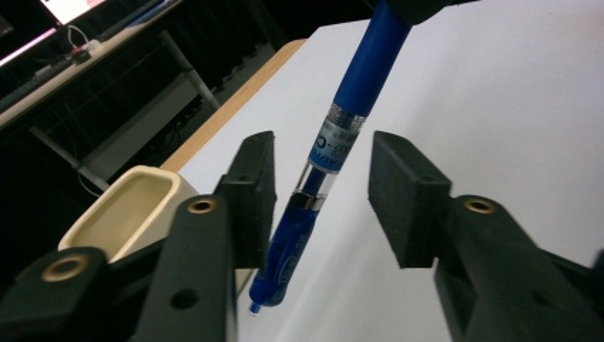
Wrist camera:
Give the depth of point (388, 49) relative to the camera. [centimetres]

Approximately 8.7 cm.

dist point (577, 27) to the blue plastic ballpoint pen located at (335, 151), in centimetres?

Approximately 34.8 cm.

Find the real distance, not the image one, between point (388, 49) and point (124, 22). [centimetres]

Approximately 165.2 cm.

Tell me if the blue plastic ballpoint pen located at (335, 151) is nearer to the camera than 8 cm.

No.

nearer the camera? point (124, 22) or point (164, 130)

Point (124, 22).

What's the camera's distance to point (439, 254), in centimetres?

Approximately 8.2 cm.

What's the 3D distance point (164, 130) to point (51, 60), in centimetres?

Approximately 83.5 cm.

